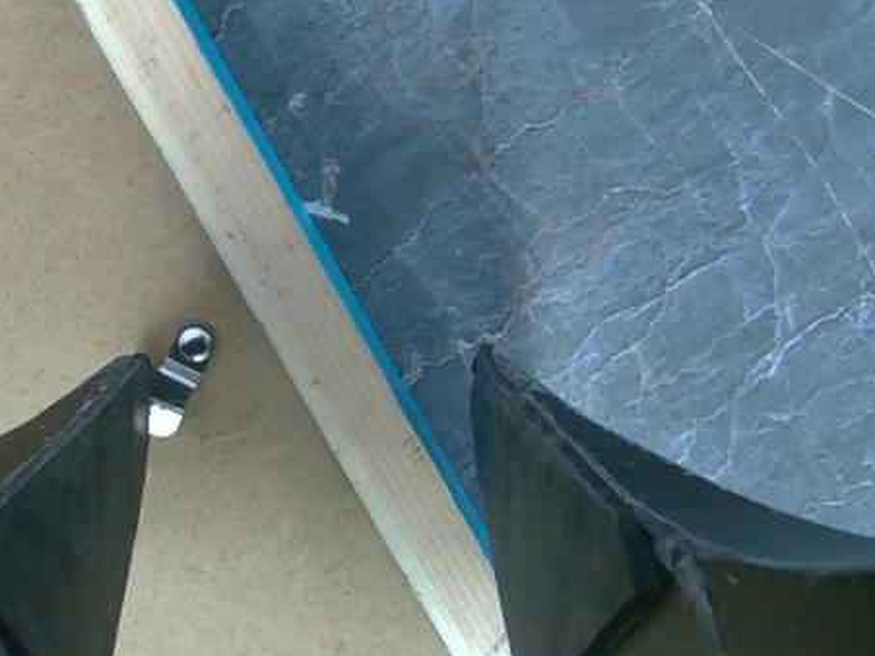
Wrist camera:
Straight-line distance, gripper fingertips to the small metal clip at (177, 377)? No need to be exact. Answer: About 0.03 m straight-line.
